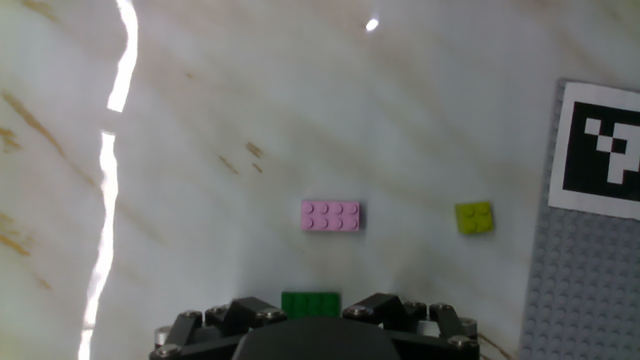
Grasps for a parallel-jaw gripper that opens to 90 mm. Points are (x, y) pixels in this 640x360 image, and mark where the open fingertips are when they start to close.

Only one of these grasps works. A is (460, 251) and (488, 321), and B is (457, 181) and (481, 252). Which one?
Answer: B

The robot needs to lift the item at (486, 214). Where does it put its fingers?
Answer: [[436, 218], [506, 214]]

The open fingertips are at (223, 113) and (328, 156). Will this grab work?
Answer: No

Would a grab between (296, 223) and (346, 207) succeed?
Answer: No

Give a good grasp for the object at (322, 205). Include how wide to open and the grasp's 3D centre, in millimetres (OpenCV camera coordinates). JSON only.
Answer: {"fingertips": [[329, 182], [329, 249]], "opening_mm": 37, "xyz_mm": [4, 22, 253]}

